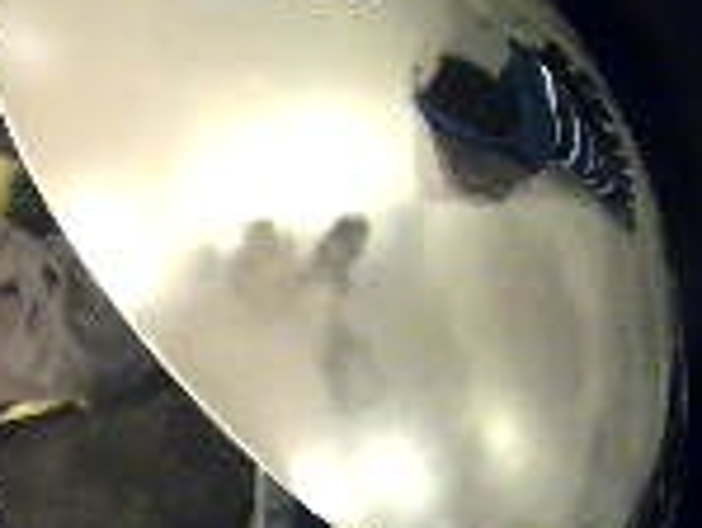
i need the depth for point 322,431
Answer: Roughly 19.2 centimeters
i need the depth for point 336,440
Answer: Roughly 19.5 centimeters
i need the depth for point 49,200
Answer: Roughly 15.5 centimeters
i need the depth for point 219,450
Answer: Roughly 88.0 centimeters
i need the depth for point 355,370
Answer: Roughly 20.1 centimeters
i need the depth for point 7,431
Answer: Roughly 64.5 centimeters
